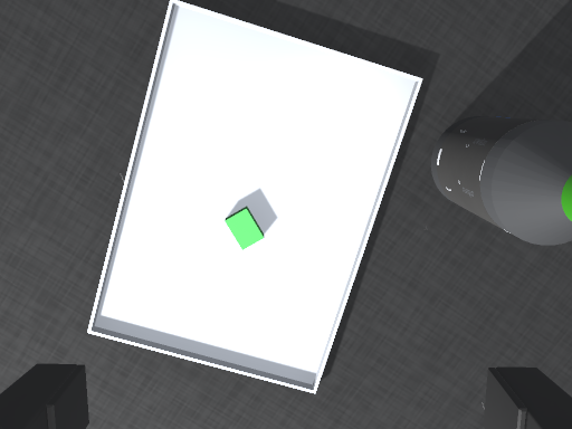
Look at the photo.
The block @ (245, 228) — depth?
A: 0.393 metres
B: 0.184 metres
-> A
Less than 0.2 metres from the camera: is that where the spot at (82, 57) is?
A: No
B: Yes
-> A
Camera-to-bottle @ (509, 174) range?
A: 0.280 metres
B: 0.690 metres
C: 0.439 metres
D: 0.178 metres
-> A
